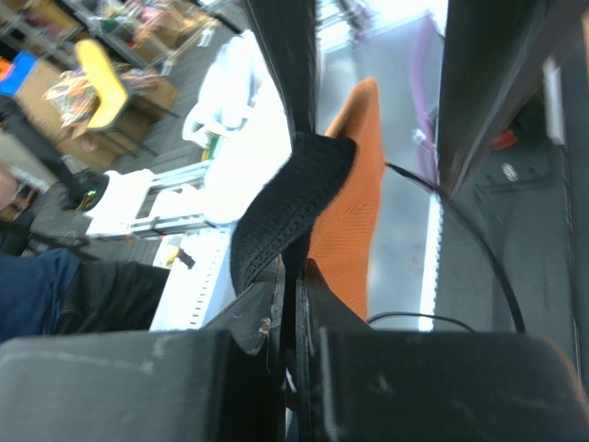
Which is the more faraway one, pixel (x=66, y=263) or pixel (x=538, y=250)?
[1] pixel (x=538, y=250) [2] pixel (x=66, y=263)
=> [2] pixel (x=66, y=263)
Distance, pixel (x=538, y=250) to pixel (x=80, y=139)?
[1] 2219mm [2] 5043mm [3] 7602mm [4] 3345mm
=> [4] 3345mm
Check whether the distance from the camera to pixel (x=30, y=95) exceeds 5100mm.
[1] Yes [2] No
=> [2] No
